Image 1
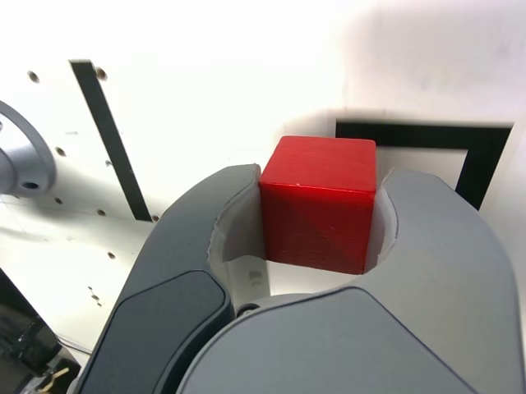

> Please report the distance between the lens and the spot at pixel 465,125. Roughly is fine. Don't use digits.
eighteen centimetres
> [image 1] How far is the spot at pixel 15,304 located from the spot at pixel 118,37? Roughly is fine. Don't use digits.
one hundred twenty-eight centimetres
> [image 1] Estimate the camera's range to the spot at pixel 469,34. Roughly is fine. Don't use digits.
sixteen centimetres
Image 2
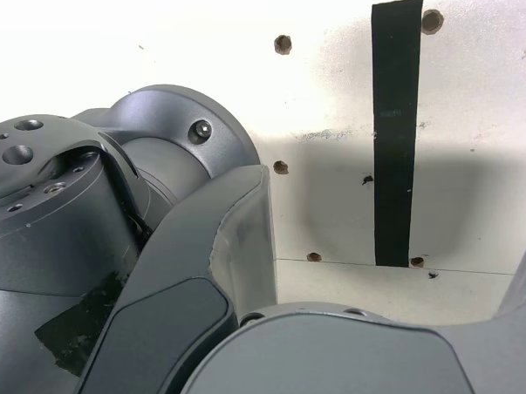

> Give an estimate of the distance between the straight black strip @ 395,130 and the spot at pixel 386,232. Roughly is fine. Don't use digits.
six centimetres
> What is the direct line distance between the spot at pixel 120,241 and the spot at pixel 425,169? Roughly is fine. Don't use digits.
fifteen centimetres
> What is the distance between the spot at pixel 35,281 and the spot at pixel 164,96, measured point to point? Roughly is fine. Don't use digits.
twelve centimetres
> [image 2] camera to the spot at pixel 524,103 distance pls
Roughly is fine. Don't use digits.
fifteen centimetres
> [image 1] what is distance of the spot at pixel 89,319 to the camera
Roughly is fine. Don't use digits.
forty-nine centimetres
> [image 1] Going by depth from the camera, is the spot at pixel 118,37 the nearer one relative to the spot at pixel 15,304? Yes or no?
yes
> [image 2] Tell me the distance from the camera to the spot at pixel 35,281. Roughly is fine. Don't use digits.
ten centimetres
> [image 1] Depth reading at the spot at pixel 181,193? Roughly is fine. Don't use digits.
twenty-eight centimetres
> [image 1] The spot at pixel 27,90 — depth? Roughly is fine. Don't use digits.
twenty-six centimetres
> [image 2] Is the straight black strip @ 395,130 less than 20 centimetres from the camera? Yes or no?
yes
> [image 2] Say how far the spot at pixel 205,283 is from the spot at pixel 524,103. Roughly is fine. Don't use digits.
sixteen centimetres
